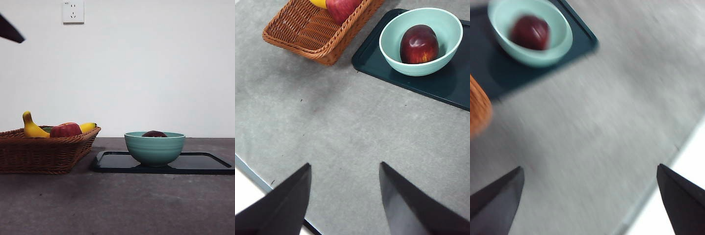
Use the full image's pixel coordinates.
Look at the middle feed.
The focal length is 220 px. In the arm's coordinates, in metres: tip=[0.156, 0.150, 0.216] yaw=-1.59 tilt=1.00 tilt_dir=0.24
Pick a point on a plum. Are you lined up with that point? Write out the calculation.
Plum: at (418, 44)
Spot straight below the gripper: (400, 221)
Error right in the image: about 0.066 m
Error up in the image: about 0.227 m
Image right, in the arm's axes = (cos(yaw), sin(yaw)) = (cos(-1.59), sin(-1.59)) = (-0.019, -1.000)
Image up, in the arm's axes = (-sin(yaw), cos(yaw)) = (1.000, -0.019)
Move = error right * image right + error up * image up = 0.066 * (-0.019, -1.000) + 0.227 * (1.000, -0.019) = (0.226, -0.070) m
Goal = tip + move = (0.156, 0.150) + (0.226, -0.070) = (0.382, 0.080) m
Distance to move = sqrt(0.226^2 + (-0.070)^2) = 0.237 m
Lined up (within 0.02 m)? 0.237 >= 0.02, so no
